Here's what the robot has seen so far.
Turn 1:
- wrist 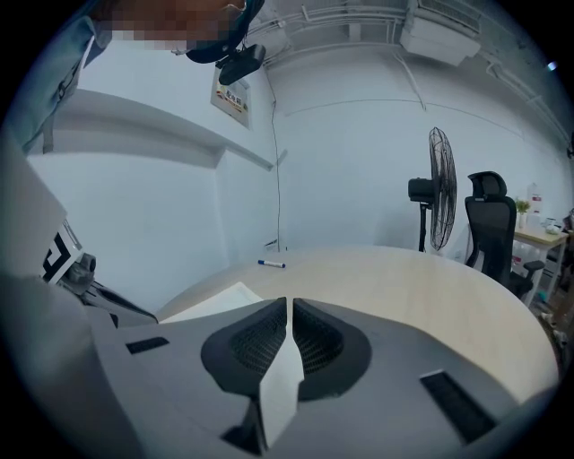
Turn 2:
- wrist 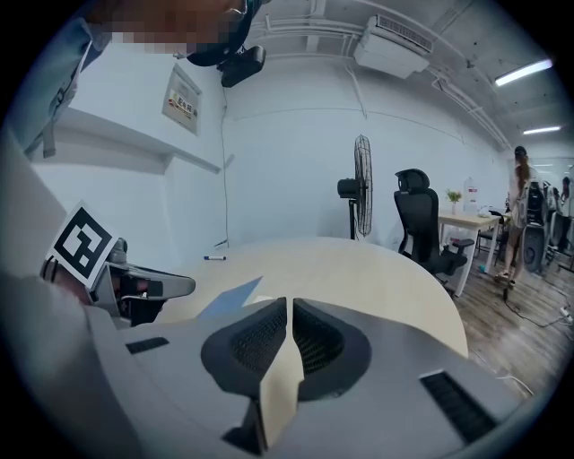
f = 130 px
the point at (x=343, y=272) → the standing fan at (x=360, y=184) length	65.5 cm
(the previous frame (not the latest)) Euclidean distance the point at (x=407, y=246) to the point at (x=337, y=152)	125.1 cm
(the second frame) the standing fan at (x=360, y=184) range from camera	80.4 cm
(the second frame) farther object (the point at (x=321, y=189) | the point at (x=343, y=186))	The point at (x=321, y=189)
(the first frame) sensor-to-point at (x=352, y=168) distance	125.5 cm
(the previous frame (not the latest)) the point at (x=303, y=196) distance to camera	146.0 cm
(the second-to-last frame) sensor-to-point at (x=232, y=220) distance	91.6 cm
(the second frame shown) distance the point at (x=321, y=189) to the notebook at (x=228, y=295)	145.3 cm
